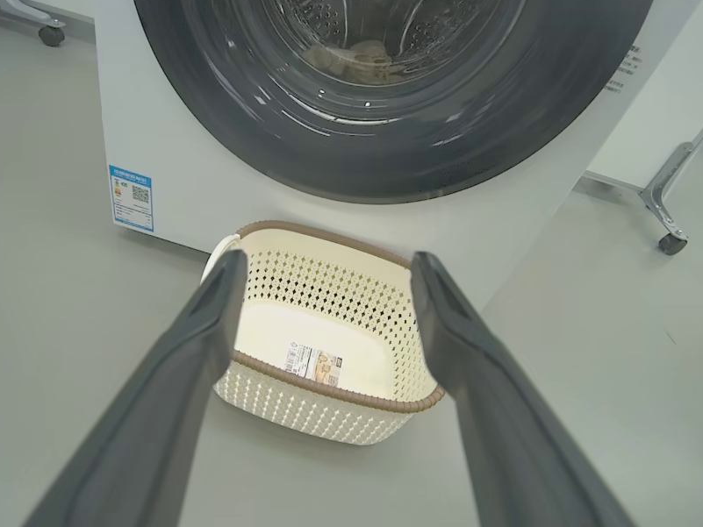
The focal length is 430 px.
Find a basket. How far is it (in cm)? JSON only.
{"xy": [320, 335], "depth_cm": 62.5}
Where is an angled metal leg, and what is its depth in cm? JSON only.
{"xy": [652, 195], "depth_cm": 116.8}
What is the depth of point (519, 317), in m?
0.756
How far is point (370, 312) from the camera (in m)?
0.629
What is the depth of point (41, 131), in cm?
87.0
